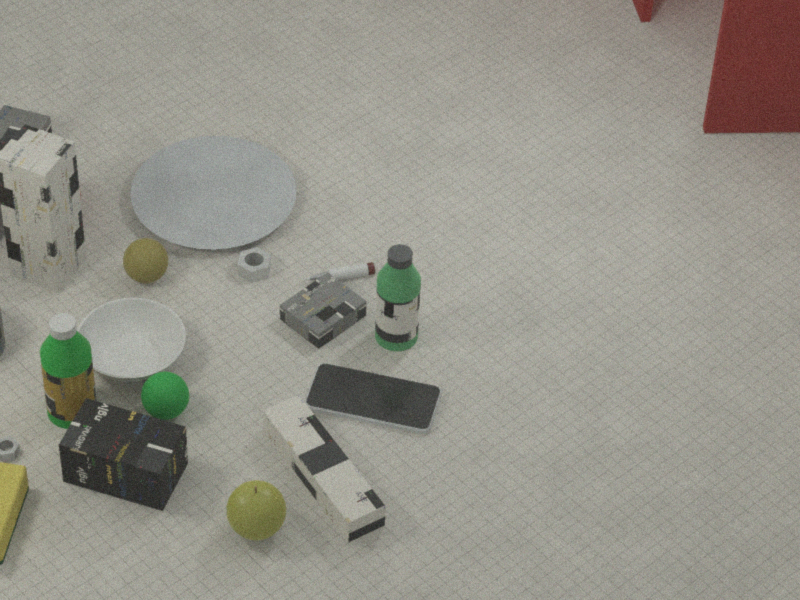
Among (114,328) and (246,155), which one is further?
(246,155)

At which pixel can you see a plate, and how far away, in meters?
[213, 192], 2.895 meters

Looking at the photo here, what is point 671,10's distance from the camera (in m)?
3.194

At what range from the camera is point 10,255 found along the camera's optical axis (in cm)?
275.5

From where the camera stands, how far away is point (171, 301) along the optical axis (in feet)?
9.060

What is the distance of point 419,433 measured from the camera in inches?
103.25

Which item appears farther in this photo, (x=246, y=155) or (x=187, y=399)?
(x=246, y=155)

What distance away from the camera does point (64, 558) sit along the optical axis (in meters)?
2.481

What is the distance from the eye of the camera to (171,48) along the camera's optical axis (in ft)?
10.171

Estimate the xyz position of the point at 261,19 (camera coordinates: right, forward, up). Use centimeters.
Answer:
(-19.6, 315.1, 39.8)

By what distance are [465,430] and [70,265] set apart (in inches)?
21.45

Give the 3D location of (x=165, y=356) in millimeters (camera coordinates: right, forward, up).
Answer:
(-284, 2686, -68)

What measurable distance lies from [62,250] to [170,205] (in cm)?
19.4

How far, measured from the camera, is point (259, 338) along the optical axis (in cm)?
272.3

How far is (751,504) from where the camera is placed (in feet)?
8.419

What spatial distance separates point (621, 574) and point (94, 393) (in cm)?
64.8

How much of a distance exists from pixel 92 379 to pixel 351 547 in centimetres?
36.4

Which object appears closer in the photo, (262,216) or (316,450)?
(316,450)
